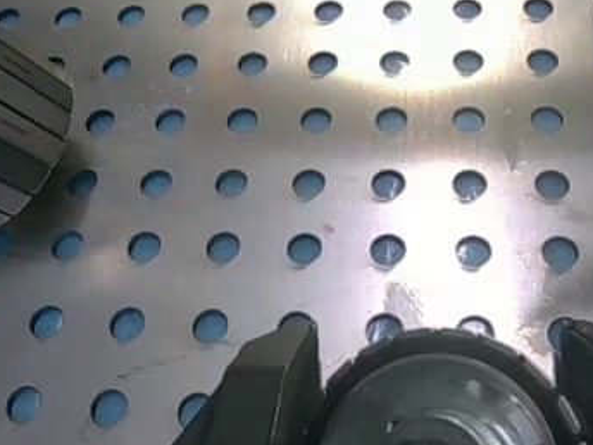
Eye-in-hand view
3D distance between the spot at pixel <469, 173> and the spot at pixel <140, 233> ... 6 cm.
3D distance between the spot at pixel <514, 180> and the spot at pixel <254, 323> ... 5 cm.
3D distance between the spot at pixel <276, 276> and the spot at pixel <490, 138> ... 5 cm.
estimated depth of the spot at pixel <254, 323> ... 12 cm.
